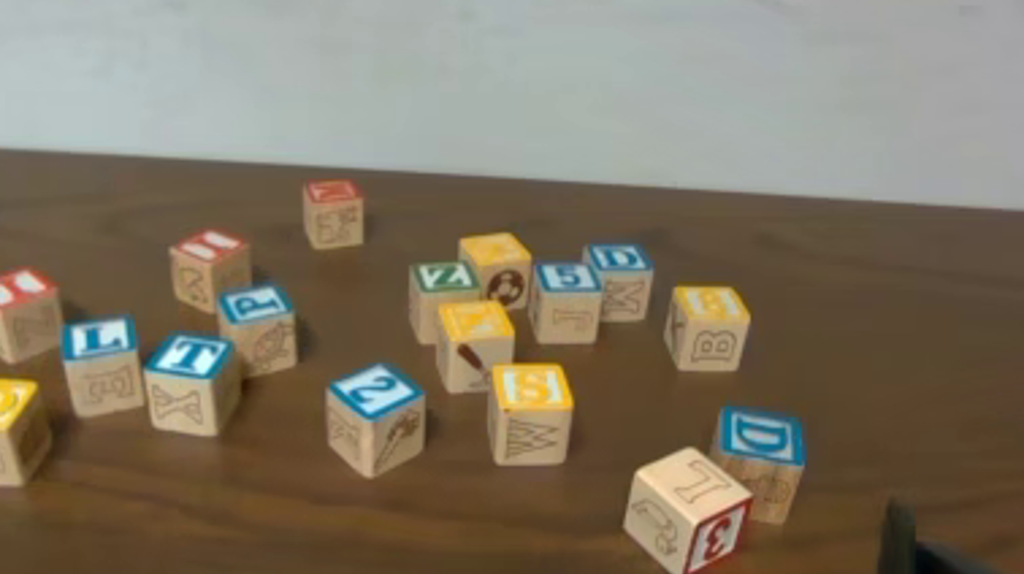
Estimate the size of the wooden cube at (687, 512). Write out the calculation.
True size ≈ 4.5 cm
Edges: (638, 471), (731, 550)
Apparent size = √((731 - 638)² + (550 - 471)²) = 122 px
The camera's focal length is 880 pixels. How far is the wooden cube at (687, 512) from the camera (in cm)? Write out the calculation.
Depth = focal length · true size / apparent size = 880 · 4.5 / 122 = 32.5 cm
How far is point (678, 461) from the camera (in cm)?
31.9
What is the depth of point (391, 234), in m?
0.534
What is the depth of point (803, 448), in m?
0.329
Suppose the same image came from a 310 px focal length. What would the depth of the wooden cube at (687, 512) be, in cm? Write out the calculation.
Depth = focal length · true size / apparent size = 310 · 4.5 / 122 = 11.4 cm
